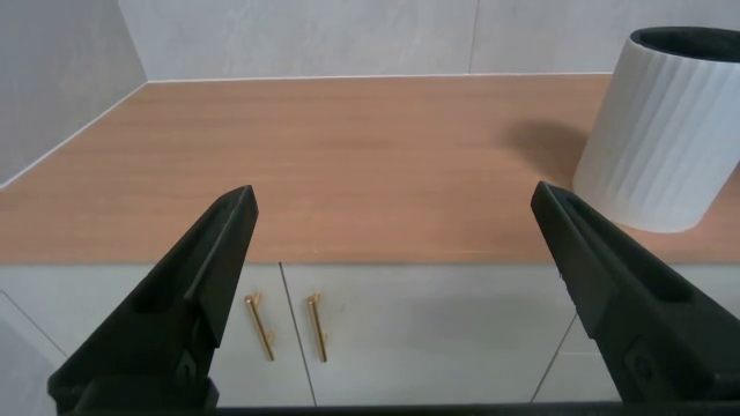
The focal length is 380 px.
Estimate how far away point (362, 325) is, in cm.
53.6
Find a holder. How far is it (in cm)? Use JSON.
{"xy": [664, 127], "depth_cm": 37.4}
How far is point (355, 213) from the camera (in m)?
0.477
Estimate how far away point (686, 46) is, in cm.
40.6
